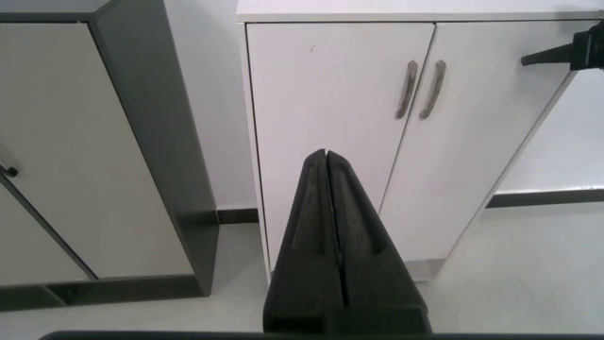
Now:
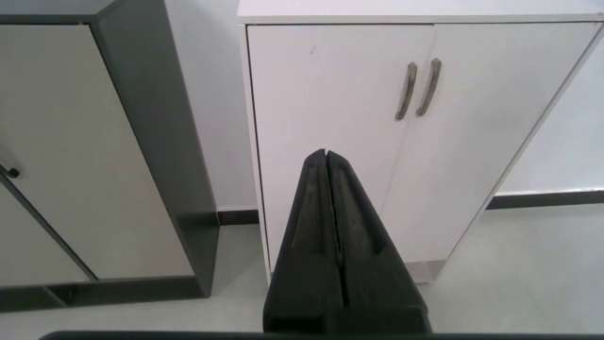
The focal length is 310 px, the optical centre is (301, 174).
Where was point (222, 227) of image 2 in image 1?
[221, 225]
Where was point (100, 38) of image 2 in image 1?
[98, 37]
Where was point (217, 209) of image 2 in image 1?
[217, 207]
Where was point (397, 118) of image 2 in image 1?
[397, 117]
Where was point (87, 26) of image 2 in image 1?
[85, 25]
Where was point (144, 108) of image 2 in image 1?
[143, 107]
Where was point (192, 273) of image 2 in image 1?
[192, 272]
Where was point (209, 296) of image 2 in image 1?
[208, 294]
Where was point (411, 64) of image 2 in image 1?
[411, 62]
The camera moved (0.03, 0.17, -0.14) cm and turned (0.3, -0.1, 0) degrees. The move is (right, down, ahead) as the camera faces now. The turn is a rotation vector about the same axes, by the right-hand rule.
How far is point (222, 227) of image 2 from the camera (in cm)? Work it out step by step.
Same point in image 1: (221, 225)
Lens distortion: small
Without the rotation = (221, 225) rotated by (-0.3, 0.1, 0) degrees = (222, 227)
Disparity in x = 222 - 222 = 0 px, too small to triangulate
Depth ~ 98.8 cm
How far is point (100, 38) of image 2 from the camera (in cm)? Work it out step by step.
Same point in image 1: (98, 37)
Lens distortion: small
Without the rotation = (98, 37) rotated by (-0.3, 0.1, 0) degrees = (99, 39)
Disparity in x = 99 - 100 = -1 px, too small to triangulate
Depth ~ 36.5 cm
